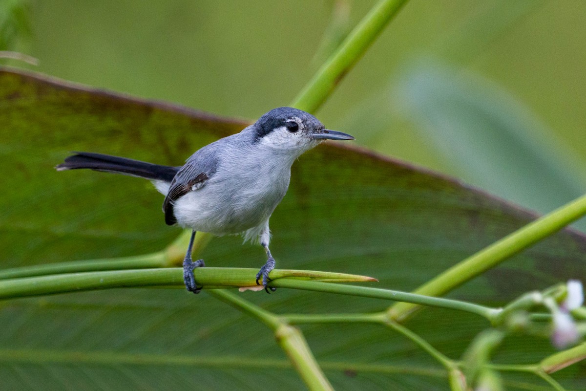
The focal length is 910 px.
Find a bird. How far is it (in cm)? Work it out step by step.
Pixel: (226, 179)
Endpoints: (58, 170), (353, 137)
Span in the image = √((353 - 58)² + (170 - 137)²) = 297 px
True span ≈ 10.0 cm
Distance = focal length · true span / span in the image = 910 · 10.0 / 297 = 30.6 cm
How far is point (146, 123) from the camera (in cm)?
32.1
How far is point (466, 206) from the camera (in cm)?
32.8
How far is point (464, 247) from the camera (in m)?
0.339
